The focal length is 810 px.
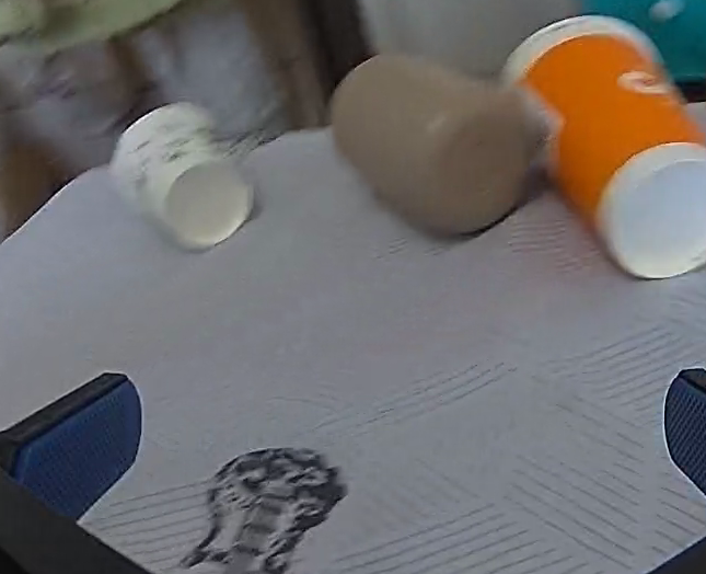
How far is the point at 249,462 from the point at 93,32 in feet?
2.27

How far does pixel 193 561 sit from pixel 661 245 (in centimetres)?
21.7

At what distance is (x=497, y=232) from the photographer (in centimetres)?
39.1

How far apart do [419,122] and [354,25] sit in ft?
2.60

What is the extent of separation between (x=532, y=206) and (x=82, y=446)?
0.32 metres

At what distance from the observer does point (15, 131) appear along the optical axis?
153.4 centimetres

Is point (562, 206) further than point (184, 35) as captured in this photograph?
No

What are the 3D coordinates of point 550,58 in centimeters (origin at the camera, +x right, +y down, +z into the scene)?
(9.6, -11.1, 37.9)

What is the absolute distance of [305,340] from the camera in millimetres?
359

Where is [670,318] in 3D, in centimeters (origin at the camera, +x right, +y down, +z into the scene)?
(12.4, 1.4, 30.3)

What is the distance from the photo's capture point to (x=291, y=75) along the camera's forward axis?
1303 millimetres

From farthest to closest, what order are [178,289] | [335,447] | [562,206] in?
[178,289] → [562,206] → [335,447]

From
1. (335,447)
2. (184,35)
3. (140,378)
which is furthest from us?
(184,35)

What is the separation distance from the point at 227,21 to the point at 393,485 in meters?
1.01

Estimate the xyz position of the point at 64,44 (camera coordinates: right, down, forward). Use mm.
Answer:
(-329, -265, 848)

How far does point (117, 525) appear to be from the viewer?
28.3 centimetres

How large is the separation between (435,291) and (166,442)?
0.441 feet

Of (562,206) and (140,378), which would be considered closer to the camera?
(140,378)

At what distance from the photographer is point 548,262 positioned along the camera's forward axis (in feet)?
1.17

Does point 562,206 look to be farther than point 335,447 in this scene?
Yes

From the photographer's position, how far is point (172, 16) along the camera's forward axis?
1139 millimetres

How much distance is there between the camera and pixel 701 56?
83.3 cm

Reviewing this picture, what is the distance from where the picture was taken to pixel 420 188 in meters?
0.38
